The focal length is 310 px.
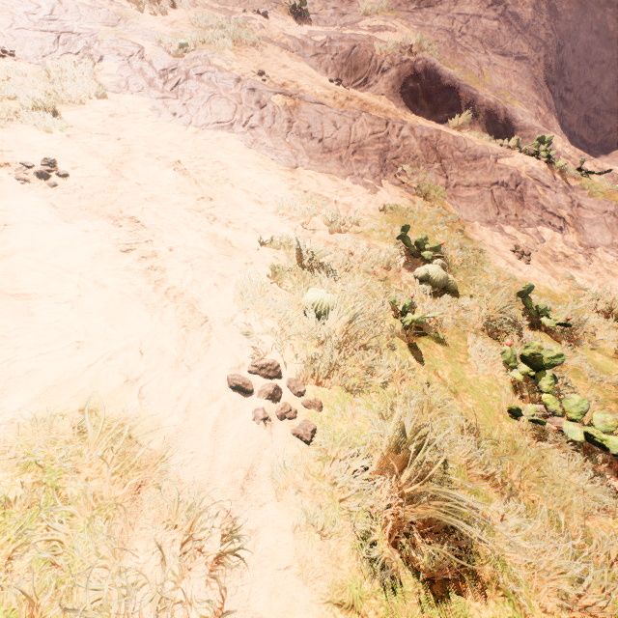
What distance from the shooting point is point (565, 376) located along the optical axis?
2930mm

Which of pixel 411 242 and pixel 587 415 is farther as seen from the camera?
pixel 411 242

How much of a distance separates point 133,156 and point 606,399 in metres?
6.31

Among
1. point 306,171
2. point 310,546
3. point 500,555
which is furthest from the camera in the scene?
point 306,171

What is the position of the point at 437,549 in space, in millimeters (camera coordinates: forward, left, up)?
(1158, -483, -903)

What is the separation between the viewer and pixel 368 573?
1274 millimetres

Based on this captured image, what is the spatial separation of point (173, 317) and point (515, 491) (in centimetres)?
235

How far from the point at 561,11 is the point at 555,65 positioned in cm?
218

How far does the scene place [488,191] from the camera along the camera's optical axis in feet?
20.7

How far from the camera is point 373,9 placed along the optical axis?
1000 cm

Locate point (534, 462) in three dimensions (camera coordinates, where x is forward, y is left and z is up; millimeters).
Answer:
(2014, -1469, -997)

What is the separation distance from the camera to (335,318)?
7.70ft

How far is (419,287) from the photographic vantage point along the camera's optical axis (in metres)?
3.75

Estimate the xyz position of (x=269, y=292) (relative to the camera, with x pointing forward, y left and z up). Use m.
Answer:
(2.82, 0.36, 0.15)

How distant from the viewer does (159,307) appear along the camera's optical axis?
2229 millimetres

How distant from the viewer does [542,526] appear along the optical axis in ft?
5.26

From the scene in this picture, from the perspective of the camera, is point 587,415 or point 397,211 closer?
point 587,415

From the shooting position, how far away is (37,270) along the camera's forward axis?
7.13 feet

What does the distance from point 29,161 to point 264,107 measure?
13.8 feet

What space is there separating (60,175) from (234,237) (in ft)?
6.44

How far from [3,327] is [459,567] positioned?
2.65 m

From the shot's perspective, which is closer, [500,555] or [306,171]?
[500,555]

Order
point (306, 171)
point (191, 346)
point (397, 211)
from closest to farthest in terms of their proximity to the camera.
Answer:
point (191, 346), point (397, 211), point (306, 171)
